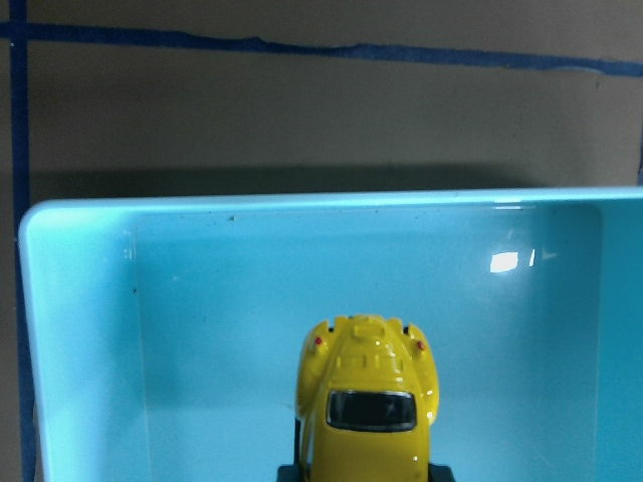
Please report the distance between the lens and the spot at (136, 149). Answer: Its depth is about 28.7 centimeters.
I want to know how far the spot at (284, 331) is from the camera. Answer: Depth: 30.1 centimeters.
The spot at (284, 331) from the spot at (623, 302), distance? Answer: Roughly 21.6 centimeters.
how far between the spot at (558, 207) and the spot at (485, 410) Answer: approx 14.3 centimeters
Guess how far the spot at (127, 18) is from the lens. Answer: The depth is 28.0 centimeters.
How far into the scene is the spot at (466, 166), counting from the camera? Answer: The spot at (466, 166) sits about 29.9 centimeters away.
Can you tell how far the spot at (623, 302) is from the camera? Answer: Roughly 29.3 centimeters from the viewpoint.
